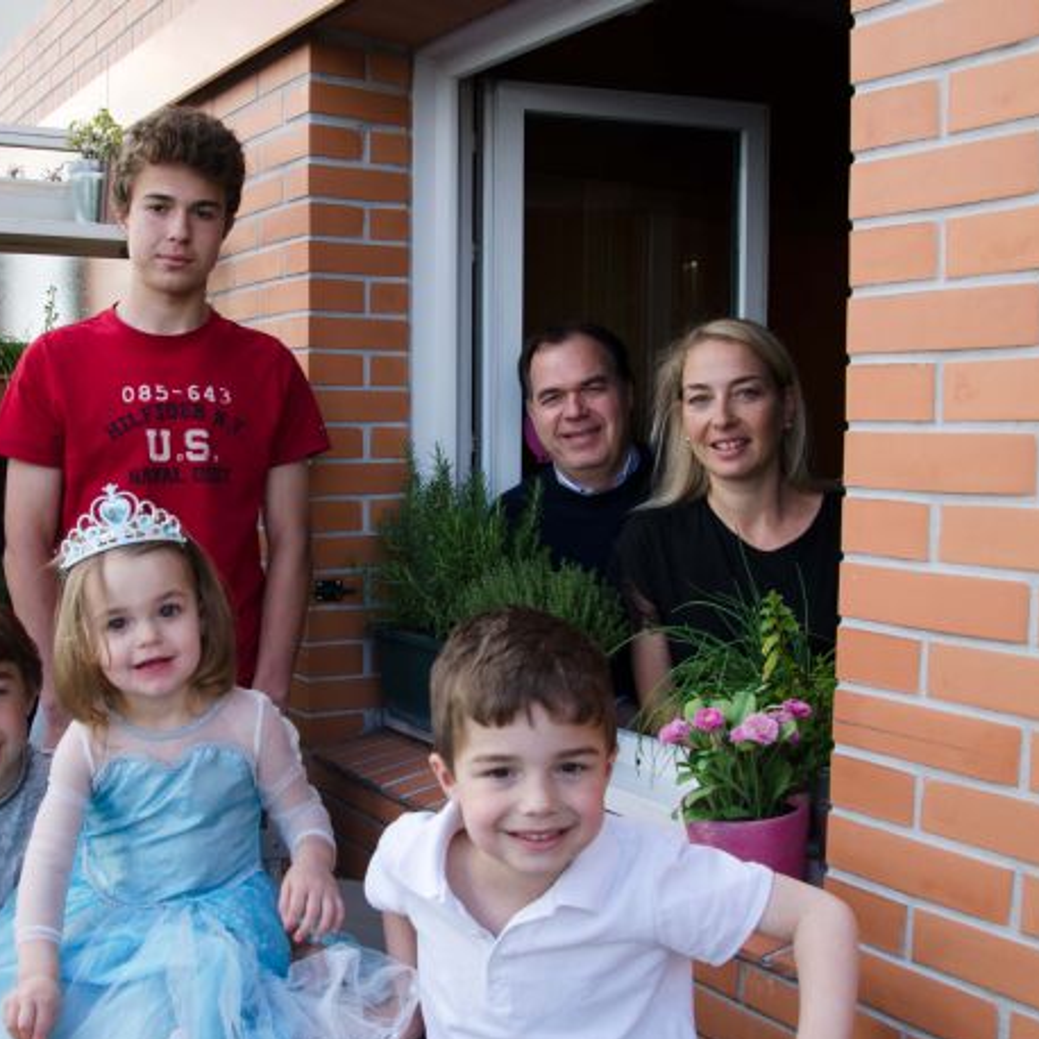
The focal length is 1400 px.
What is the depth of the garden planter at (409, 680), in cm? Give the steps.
Edges: (409, 629), (399, 723)
True span: about 22.4 cm
Span in the image = sqrt((409 - 399)^2 + (723 - 629)^2) = 95 px
Depth = focal length * true span / span in the image = 1400 * 22.4 / 95 = 330.1 cm
